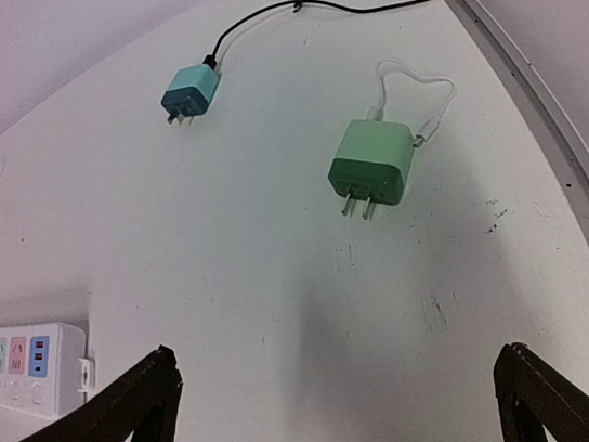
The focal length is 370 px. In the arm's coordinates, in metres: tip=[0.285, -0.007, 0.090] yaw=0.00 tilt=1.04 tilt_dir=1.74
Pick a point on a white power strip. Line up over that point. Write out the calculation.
White power strip: at (47, 375)
Going straight down, the gripper lands at: (390, 381)
Offset right in the picture ~ -0.248 m
Offset up in the picture ~ -0.019 m
Picture right, in the arm's axes = (cos(yaw), sin(yaw)) = (cos(0.00), sin(0.00)) = (1.000, 0.000)
Picture up, in the arm's axes = (-sin(yaw), cos(yaw)) = (0.000, 1.000)
Move = offset right * picture right + offset up * picture up = -0.248 * (1.000, 0.000) + (-0.019) * (0.000, 1.000) = (-0.248, -0.019) m
New position = tip + move = (0.285, -0.007) + (-0.248, -0.019) = (0.037, -0.026) m
Length of the move = sqrt((-0.248)**2 + (-0.019)**2) = 0.249 m
Lined up before the move (within 0.02 m)? 0.249 >= 0.02, so no
